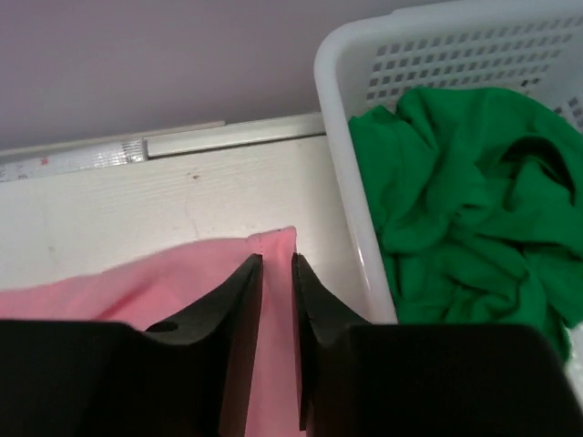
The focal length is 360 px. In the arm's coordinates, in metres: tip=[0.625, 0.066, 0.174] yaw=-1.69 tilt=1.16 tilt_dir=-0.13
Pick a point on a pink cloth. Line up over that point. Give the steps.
Pink cloth: pixel (138, 293)
Where the gripper would land: (280, 293)
Offset right in the image ≈ -0.114 m
Offset up in the image ≈ -0.003 m
Image right, in the arm's axes = (cos(yaw), sin(yaw)) = (cos(-1.69), sin(-1.69)) = (-0.119, -0.993)
Image up, in the arm's axes = (-sin(yaw), cos(yaw)) = (0.993, -0.119)
Move = offset right × image right + offset up × image up = -0.114 × (-0.119, -0.993) + (-0.003) × (0.993, -0.119) = (0.011, 0.114) m
New position = tip + move = (0.625, 0.066) + (0.011, 0.114) = (0.636, 0.180) m
Distance to move = √(0.011² + 0.114²) = 0.115 m
Lined up already (within 0.02 m)? 0.115 ≥ 0.02, so no
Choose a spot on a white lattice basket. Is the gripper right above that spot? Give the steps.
White lattice basket: pixel (521, 45)
Where the gripper would land: (280, 293)
Offset right in the image ≈ 0.182 m
Offset up in the image ≈ 0.181 m
Image right, in the arm's axes = (cos(yaw), sin(yaw)) = (cos(-1.69), sin(-1.69)) = (-0.119, -0.993)
Image up, in the arm's axes = (-sin(yaw), cos(yaw)) = (0.993, -0.119)
Move = offset right × image right + offset up × image up = 0.182 × (-0.119, -0.993) + 0.181 × (0.993, -0.119) = (0.158, -0.202) m
New position = tip + move = (0.625, 0.066) + (0.158, -0.202) = (0.783, -0.136) m
Distance to move = √(0.158² + (-0.202)²) = 0.256 m
Lined up (within 0.02 m)? 0.256 ≥ 0.02, so no
